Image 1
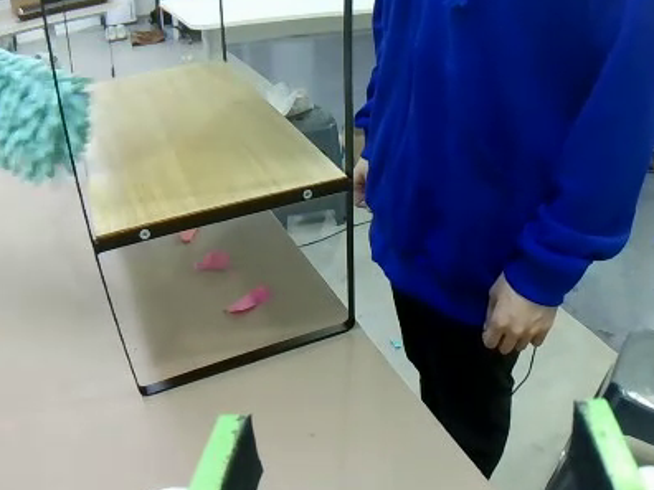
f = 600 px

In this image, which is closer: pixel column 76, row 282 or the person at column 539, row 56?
the person at column 539, row 56
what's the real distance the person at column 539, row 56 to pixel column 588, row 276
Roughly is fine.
160 cm
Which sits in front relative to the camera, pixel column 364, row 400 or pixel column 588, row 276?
pixel column 364, row 400
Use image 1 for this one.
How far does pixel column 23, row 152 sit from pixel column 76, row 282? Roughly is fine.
22 cm
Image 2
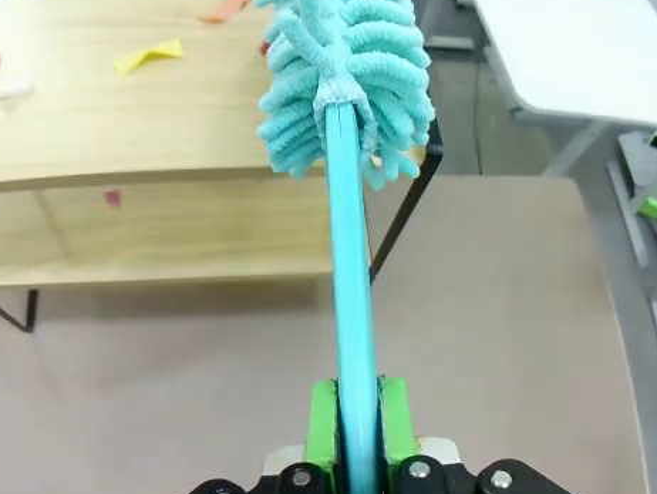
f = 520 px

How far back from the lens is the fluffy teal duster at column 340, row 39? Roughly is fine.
16 cm
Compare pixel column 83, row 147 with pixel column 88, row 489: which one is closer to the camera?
pixel column 83, row 147
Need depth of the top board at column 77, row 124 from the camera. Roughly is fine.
30 cm
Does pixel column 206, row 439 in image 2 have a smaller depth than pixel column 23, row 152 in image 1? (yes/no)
no
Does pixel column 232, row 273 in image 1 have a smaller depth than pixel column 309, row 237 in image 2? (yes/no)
no
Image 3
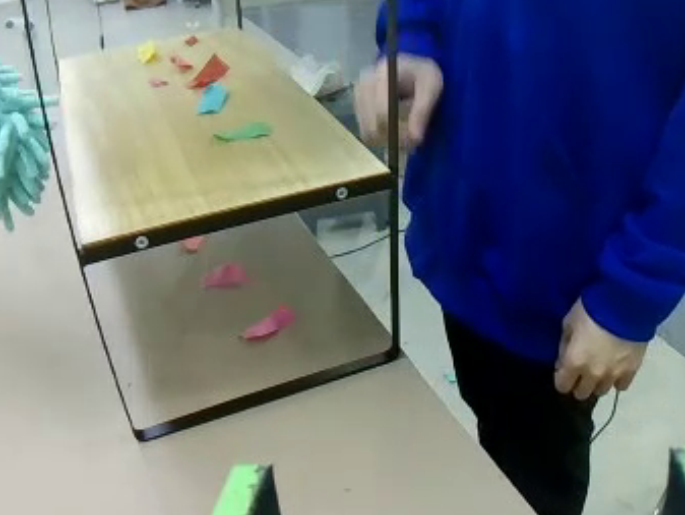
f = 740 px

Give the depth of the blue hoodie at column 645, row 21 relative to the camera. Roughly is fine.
49 cm
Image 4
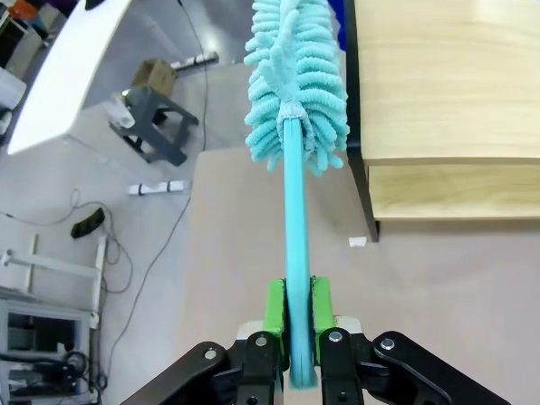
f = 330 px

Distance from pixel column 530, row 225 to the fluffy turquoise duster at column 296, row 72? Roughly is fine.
53 cm
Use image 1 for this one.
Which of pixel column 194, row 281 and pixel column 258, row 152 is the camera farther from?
pixel column 194, row 281
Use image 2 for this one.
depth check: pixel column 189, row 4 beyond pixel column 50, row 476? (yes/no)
no
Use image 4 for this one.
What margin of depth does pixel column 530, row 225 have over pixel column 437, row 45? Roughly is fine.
20 cm
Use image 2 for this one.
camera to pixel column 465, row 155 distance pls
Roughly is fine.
186 cm
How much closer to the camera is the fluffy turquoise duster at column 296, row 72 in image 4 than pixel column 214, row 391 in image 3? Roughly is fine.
37 cm
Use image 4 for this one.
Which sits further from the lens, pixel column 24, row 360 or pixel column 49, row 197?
pixel column 49, row 197
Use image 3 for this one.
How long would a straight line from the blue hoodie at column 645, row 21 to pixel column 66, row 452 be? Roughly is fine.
52 cm
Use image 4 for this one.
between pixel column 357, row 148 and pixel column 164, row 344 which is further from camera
pixel column 164, row 344
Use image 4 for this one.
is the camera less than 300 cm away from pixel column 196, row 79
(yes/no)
yes
